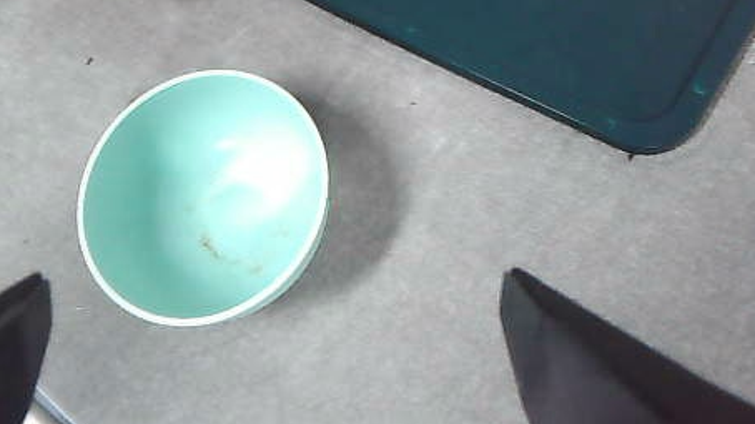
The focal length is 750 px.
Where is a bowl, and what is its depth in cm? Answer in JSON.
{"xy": [205, 183], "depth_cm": 39.6}
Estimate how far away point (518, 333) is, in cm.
11.4
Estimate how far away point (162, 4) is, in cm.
45.5
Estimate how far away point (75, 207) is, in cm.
41.7
